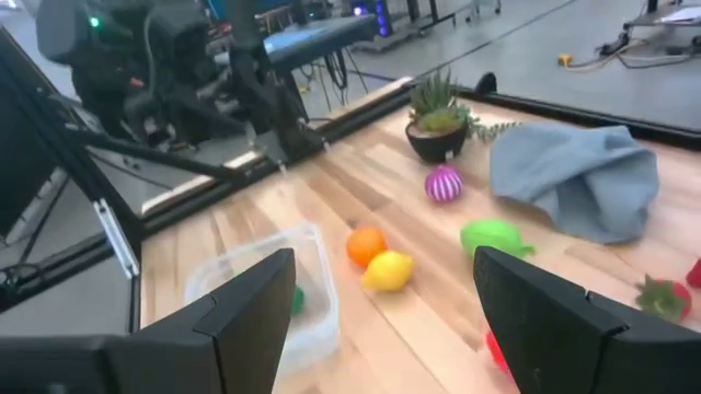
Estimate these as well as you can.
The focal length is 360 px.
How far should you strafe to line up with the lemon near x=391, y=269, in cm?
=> right by 3.3
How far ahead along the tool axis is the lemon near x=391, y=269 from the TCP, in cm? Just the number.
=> 24.9
